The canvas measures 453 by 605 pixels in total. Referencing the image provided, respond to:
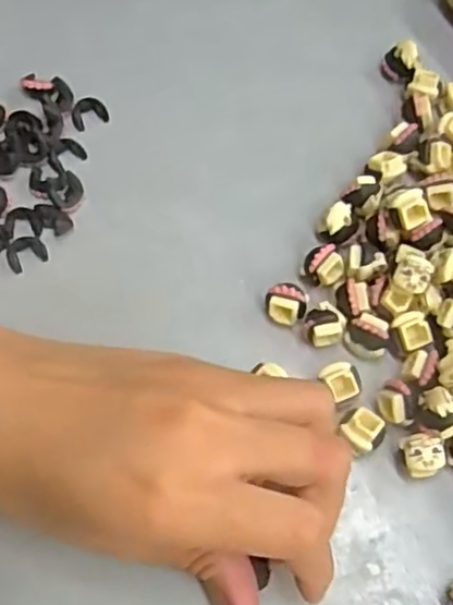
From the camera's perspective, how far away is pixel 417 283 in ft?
0.84

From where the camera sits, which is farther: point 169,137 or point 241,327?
point 169,137

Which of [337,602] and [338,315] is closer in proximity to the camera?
[337,602]

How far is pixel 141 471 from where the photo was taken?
19.1 centimetres

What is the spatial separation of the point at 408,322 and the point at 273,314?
0.170 feet

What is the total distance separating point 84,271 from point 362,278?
11.3cm

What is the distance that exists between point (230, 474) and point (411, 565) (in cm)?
8.6

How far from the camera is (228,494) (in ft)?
0.63

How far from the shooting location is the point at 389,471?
249 millimetres

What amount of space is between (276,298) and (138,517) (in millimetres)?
108

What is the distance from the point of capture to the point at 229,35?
0.34m

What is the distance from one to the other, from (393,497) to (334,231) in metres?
0.11

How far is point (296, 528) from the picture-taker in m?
0.19

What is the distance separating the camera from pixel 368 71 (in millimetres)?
330

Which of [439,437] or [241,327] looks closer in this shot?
[439,437]

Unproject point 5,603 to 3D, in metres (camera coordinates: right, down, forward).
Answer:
(-0.075, 0.102, 0.236)

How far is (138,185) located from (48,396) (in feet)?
0.40

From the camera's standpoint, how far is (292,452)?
8.08 inches

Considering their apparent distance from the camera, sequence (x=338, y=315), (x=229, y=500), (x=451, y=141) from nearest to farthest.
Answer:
(x=229, y=500) < (x=338, y=315) < (x=451, y=141)

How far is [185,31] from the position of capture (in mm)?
341

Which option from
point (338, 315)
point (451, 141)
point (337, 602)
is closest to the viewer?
point (337, 602)

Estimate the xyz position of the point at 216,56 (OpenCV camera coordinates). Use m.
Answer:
(-0.005, -0.116, 0.336)

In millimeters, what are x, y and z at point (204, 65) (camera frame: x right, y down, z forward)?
(-10, -110, 333)
